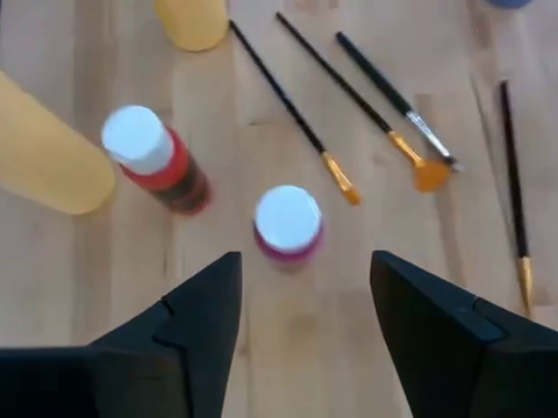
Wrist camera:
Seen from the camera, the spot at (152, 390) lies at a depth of 1.9 inches.
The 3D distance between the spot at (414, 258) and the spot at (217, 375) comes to 7.7 inches.
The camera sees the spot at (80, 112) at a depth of 11.1 inches.
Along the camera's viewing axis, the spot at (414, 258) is 9.8 inches out.
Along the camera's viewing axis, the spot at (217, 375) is 3.1 inches out.
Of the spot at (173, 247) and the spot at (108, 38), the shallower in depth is the spot at (173, 247).
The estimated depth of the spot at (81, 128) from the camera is 10.9 inches.
